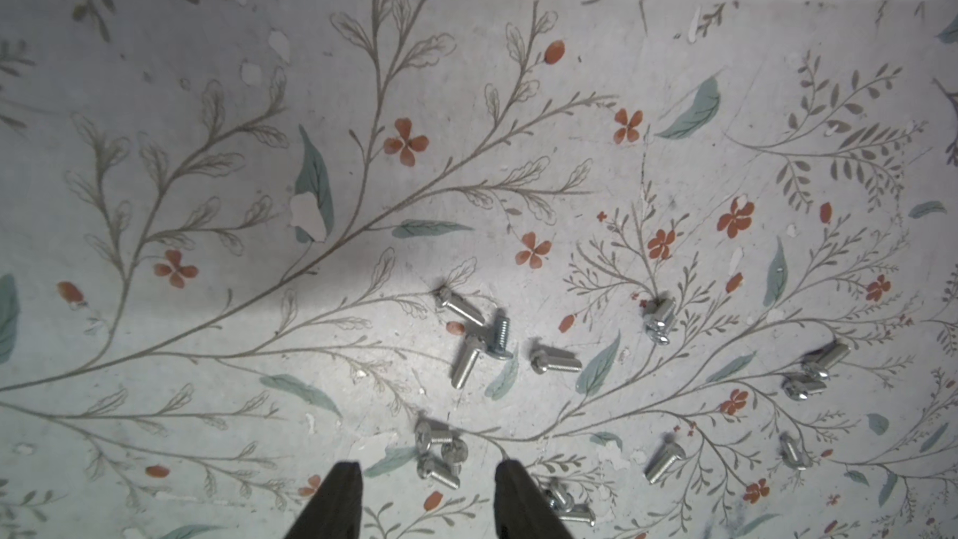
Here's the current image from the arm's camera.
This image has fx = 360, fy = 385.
Please say if the pin-like screw at x=546, y=362 is on the left or right of the tool. Return JSON. Answer: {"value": "right"}
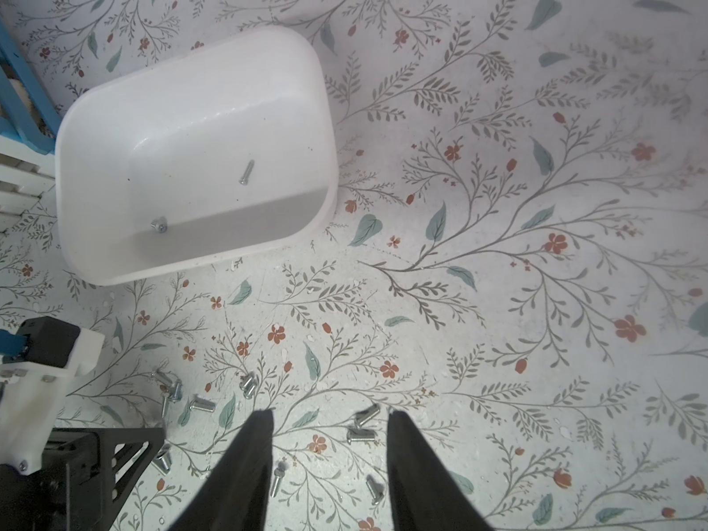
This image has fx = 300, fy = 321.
Please say if the screw at x=377, y=491 is on the left or right of the tool. Return JSON. Answer: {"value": "right"}
